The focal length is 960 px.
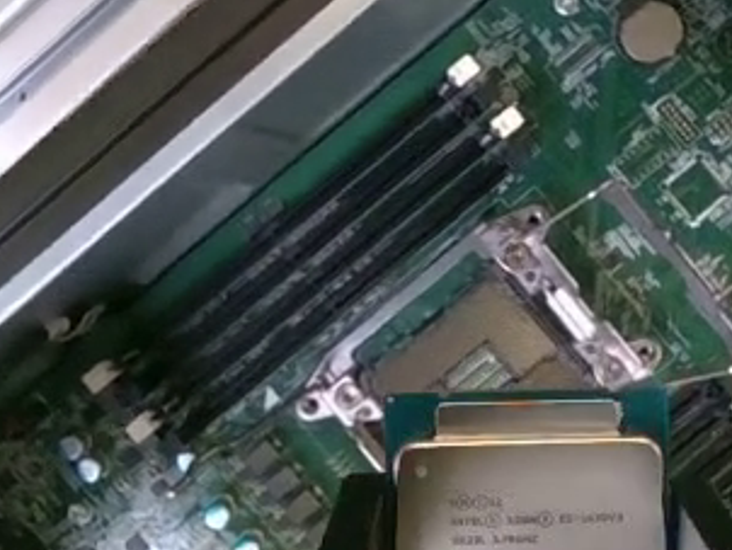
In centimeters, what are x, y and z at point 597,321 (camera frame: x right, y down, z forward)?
(7.3, 1.4, 29.5)

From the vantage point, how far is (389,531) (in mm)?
137

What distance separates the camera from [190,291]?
31.9 centimetres

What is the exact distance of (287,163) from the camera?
1.022ft

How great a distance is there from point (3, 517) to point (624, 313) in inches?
8.52

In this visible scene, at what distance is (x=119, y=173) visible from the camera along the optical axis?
0.528 feet

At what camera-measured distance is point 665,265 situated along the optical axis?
30.0 centimetres

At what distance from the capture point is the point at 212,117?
15.9 cm

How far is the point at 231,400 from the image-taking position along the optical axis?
31.8 cm

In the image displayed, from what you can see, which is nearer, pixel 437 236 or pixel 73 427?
pixel 437 236

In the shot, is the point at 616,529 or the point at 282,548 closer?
the point at 616,529

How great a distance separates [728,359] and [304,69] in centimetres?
19.9

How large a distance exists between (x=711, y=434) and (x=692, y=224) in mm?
68

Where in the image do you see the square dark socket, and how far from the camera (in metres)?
(471, 333), 0.307 metres

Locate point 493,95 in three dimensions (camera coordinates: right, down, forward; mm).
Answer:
(39, -54, 283)

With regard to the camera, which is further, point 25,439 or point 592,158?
point 25,439

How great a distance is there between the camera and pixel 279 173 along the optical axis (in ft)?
1.037

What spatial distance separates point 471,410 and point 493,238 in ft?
0.530
